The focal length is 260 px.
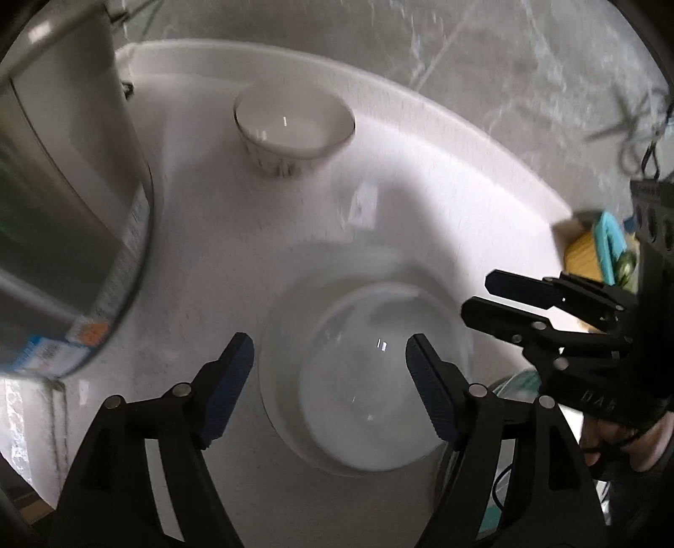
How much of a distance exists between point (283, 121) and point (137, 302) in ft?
0.82

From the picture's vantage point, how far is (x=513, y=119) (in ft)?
0.80

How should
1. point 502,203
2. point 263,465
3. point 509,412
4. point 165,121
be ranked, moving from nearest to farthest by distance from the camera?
point 509,412
point 263,465
point 165,121
point 502,203

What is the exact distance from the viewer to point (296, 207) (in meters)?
0.24

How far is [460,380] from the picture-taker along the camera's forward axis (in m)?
0.08

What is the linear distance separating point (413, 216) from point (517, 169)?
0.22m

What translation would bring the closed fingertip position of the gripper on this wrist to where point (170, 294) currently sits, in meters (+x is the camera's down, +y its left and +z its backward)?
(-0.014, 0.129, -0.054)

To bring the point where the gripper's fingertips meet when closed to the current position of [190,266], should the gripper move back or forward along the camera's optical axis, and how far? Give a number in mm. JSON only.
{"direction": "forward", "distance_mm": 66}

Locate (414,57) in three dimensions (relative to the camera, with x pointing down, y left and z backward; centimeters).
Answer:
(-25.3, -10.2, -22.4)

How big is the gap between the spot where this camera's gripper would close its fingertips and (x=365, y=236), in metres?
0.14

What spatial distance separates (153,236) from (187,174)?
7.2cm

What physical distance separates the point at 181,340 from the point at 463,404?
193mm

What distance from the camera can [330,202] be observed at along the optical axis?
0.25 m

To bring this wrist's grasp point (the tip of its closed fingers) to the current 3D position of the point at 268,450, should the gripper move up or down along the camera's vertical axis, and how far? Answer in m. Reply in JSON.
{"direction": "down", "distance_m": 0.109}

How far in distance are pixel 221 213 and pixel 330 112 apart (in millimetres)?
178

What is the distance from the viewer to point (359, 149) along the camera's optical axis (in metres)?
0.29

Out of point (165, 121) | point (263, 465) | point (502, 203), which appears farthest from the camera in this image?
point (502, 203)

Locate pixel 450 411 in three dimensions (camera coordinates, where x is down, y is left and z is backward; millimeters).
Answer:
(46, -39, -69)

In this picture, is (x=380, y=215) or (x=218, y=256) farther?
(x=380, y=215)

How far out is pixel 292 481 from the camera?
16.3 cm

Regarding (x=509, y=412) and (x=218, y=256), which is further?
(x=218, y=256)

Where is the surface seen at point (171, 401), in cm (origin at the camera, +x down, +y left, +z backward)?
(4.4, 5.2, -6.6)

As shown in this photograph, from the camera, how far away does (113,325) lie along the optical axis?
0.16m

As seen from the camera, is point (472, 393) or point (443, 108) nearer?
point (472, 393)

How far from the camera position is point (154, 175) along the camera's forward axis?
209mm

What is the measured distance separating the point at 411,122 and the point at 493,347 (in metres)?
0.31

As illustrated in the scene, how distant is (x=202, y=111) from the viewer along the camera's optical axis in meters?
0.25
